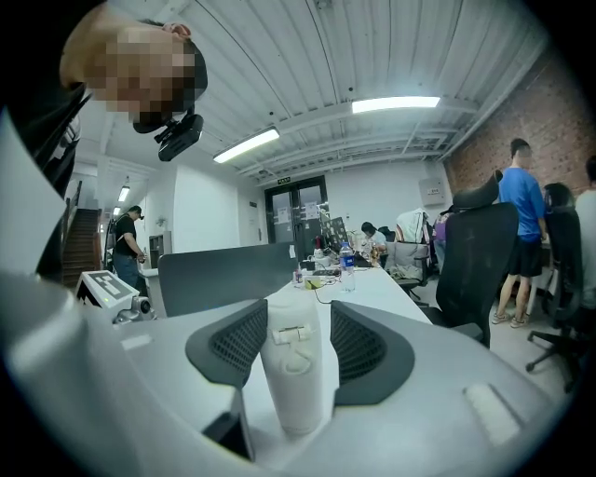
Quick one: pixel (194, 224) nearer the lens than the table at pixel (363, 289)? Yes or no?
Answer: No.
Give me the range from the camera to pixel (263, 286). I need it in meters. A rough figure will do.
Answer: About 0.6 meters.
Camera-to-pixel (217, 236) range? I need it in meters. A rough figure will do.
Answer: About 2.5 meters.
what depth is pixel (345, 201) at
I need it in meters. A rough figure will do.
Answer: About 3.3 meters.
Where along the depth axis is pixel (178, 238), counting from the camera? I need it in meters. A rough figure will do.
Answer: About 1.8 meters.
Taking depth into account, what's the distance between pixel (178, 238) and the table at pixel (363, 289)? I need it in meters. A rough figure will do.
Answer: About 2.5 meters.
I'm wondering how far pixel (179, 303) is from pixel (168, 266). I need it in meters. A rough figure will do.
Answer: About 0.1 meters.
